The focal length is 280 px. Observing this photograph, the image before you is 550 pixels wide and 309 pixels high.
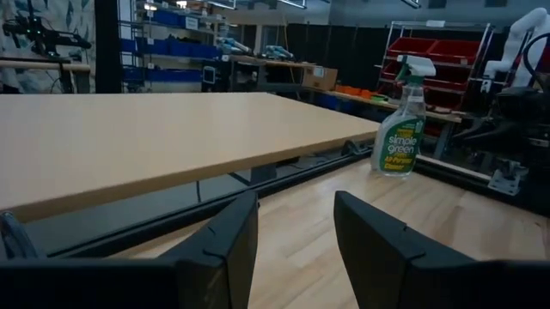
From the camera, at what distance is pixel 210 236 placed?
0.068 metres

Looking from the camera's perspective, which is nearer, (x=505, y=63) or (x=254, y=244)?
(x=254, y=244)

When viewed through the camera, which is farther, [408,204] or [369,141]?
[369,141]

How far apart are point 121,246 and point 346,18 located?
5082 millimetres

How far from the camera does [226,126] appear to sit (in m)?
0.780

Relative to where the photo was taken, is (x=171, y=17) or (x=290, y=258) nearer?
(x=290, y=258)

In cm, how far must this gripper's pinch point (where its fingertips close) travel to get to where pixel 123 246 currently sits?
32.3

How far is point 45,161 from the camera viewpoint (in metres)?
0.452

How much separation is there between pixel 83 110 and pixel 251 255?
2.849ft

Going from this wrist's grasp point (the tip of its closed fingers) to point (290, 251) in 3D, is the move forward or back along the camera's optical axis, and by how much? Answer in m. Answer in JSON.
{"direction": "forward", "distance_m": 0.272}

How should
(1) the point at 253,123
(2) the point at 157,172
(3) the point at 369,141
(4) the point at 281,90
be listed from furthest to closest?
(4) the point at 281,90 > (3) the point at 369,141 > (1) the point at 253,123 > (2) the point at 157,172

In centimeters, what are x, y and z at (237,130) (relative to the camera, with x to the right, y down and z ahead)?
(-10.8, -7.4, 76.5)

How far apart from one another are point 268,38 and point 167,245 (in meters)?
5.251

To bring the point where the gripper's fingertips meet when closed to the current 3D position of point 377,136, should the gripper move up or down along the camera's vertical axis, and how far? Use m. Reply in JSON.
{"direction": "up", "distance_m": 0.072}

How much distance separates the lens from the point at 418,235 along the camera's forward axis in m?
0.070

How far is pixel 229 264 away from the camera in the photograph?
0.060 metres

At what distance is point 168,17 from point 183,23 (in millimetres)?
240

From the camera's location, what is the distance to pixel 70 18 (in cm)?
327.2

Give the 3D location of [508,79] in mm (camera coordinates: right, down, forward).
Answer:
(1831, -616, 2177)

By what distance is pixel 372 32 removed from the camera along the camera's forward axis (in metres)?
3.859

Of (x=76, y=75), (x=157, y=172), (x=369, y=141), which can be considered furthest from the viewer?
(x=76, y=75)

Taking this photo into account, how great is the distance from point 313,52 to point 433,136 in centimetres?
233.6

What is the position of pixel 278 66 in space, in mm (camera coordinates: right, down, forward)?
(27, -1219, 3737)

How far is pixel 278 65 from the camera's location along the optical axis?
3656mm

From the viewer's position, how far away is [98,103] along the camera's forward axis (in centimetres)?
85.2

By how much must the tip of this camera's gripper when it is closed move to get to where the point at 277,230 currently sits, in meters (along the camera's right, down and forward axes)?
(-0.010, 0.093, 0.314)

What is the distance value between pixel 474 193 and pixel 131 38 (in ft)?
13.962
